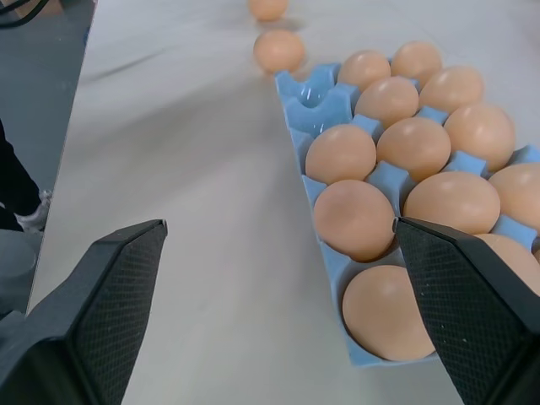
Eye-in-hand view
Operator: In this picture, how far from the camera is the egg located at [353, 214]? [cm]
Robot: 15.7 cm.
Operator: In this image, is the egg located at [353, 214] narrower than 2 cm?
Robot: No.
